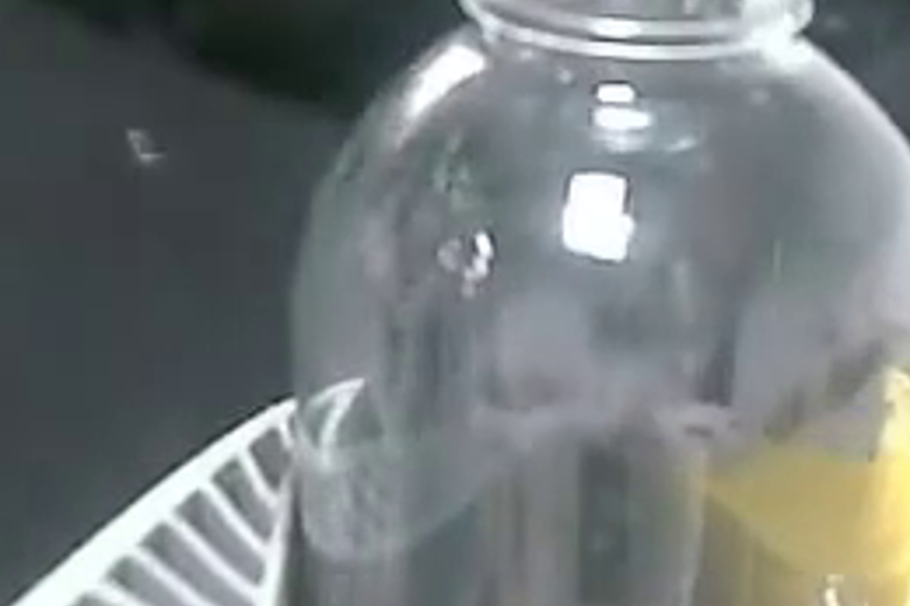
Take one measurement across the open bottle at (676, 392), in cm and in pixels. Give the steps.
Real span ≈ 3.8 cm
Edge pixels: (302, 392), (894, 392)
Apparent span = 894 − 302 = 592 px
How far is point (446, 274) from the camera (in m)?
0.10
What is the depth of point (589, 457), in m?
0.09
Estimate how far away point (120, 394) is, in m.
0.40
